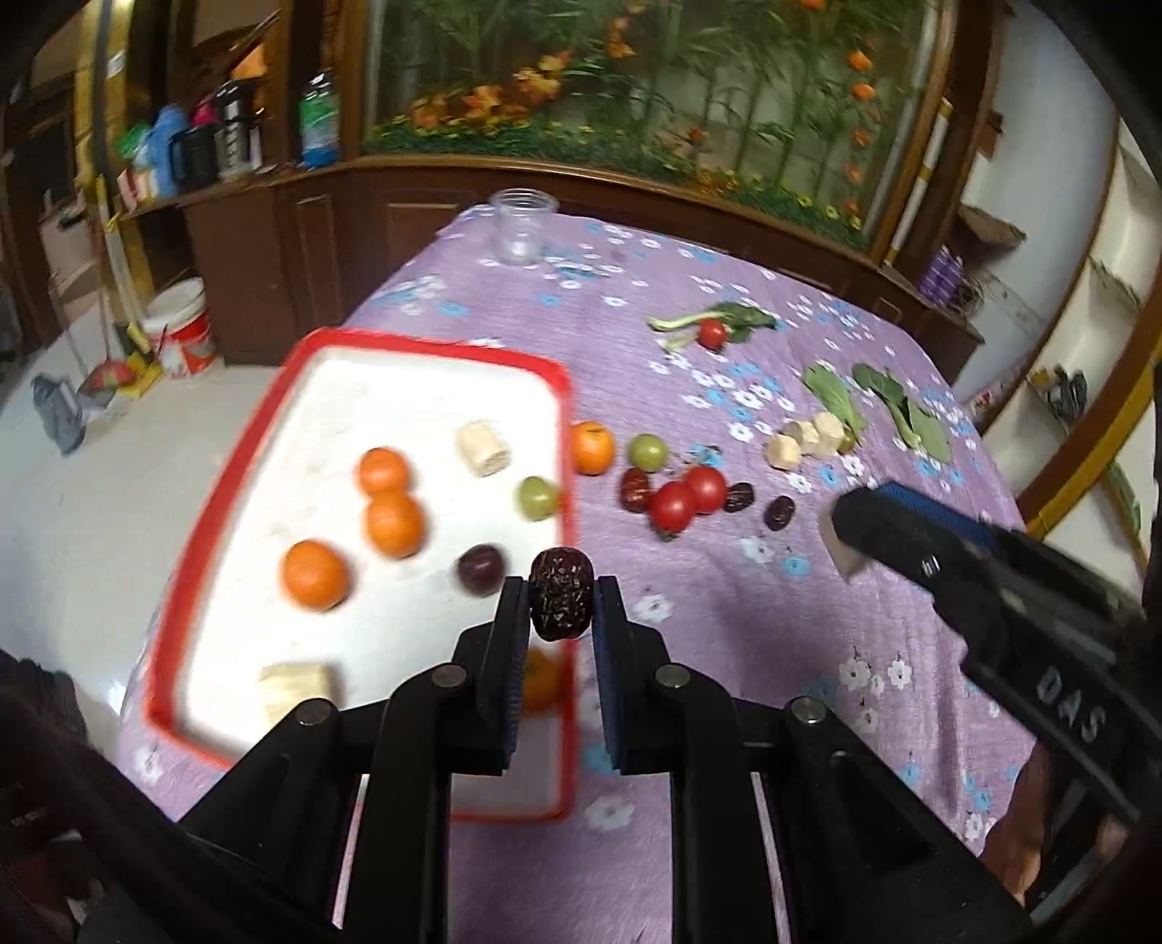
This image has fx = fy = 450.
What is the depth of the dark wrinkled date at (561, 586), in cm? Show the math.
Actual size ≈ 2.6 cm
Edge pixels: (560, 547), (563, 638)
Size in the image = sqrt((563 - 560)^2 + (638 - 547)^2) = 91 px
Distance = focal length * actual size / size in the image = 450 * 2.6 / 91 = 12.9 cm
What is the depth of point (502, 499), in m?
0.274
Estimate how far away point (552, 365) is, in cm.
33.1
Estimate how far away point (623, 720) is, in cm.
7.2
